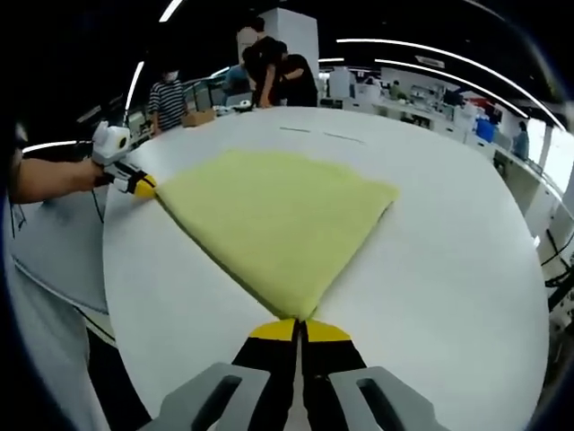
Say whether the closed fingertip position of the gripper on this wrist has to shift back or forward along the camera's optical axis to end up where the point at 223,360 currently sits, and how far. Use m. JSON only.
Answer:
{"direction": "back", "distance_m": 0.029}

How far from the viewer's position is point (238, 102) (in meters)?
1.42

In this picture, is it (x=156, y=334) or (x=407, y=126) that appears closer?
(x=156, y=334)

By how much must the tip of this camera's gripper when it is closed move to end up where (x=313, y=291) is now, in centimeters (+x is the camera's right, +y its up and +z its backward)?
(0.2, 1.2, -0.2)

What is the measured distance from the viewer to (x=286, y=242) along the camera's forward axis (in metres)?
0.16

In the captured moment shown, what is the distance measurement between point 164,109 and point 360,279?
2.15 meters

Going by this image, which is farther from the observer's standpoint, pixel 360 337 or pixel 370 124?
pixel 370 124

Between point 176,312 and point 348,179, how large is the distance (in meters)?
0.26

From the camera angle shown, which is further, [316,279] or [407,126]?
[407,126]

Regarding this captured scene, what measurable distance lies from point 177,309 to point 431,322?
0.20m

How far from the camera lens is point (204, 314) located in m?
0.12

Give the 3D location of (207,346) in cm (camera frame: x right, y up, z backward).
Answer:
(-6.2, -8.2, -10.6)

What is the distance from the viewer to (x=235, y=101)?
143.2 cm

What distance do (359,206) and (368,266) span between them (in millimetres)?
73

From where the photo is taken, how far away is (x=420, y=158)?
0.34m

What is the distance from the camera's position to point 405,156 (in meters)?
0.35

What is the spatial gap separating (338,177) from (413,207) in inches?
4.40

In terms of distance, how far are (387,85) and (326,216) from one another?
6067mm

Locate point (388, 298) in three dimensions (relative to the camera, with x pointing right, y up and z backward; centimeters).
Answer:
(7.3, -5.3, -12.7)

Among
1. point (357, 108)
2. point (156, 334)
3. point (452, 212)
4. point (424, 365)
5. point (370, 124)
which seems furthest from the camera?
point (357, 108)

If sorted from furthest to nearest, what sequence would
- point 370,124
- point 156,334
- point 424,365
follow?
point 370,124 > point 156,334 > point 424,365

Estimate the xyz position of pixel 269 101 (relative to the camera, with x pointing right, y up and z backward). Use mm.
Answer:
(-190, 963, -1179)

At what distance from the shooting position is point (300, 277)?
0.453 ft

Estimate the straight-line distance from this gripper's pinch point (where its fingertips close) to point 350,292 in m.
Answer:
0.03

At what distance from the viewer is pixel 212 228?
0.19 meters

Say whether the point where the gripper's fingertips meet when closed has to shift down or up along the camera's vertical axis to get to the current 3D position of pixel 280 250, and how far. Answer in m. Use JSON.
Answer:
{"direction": "up", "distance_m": 0.039}

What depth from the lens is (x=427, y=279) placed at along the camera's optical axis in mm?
133
